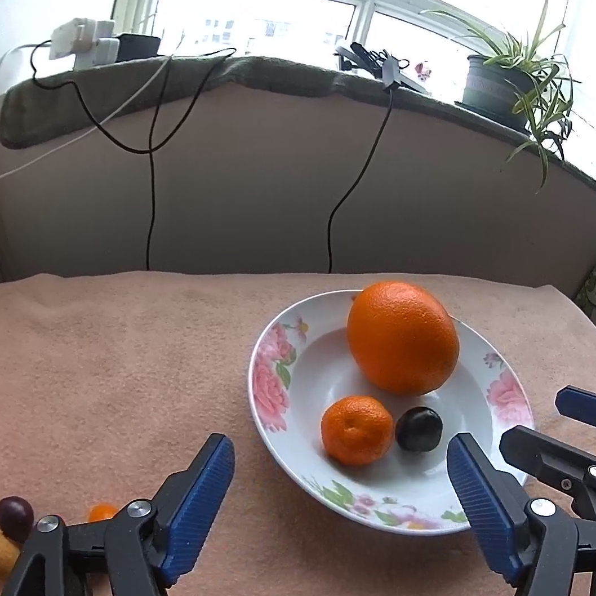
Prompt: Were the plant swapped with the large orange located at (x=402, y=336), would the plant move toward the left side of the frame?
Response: yes

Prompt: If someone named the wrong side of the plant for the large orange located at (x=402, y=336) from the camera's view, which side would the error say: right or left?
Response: right

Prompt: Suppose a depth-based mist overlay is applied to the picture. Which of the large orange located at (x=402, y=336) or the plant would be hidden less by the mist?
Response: the large orange

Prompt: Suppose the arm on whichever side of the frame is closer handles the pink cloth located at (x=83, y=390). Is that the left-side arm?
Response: yes

